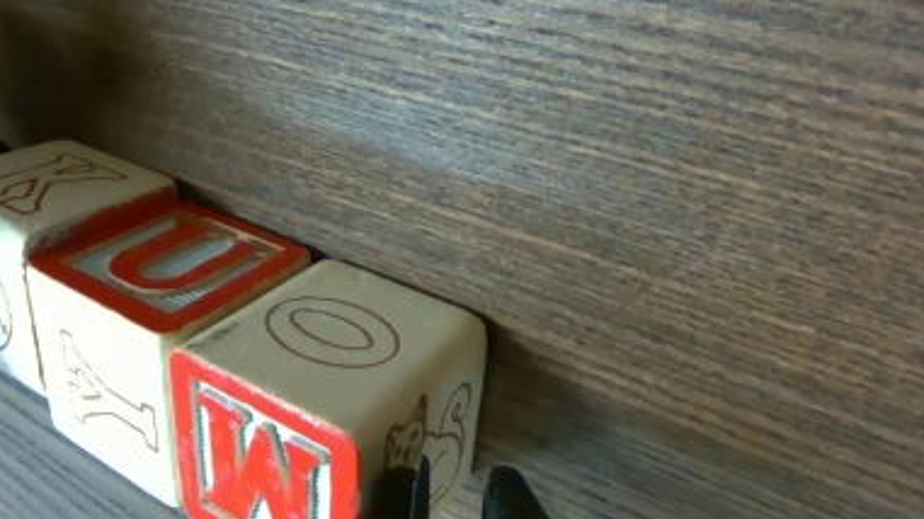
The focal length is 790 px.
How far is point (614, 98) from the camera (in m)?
0.091
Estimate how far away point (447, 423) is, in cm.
10.6
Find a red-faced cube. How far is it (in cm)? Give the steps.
Pixel: (151, 275)
Endpoints: (74, 439), (198, 206)
Apparent span = √((198 - 74)² + (439 - 206)²) = 264 px
Physical span ≈ 4.0 cm
Distance from the camera = focal length × physical span / apparent span = 790 × 4.0 / 264 = 12.0 cm
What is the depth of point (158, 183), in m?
0.131
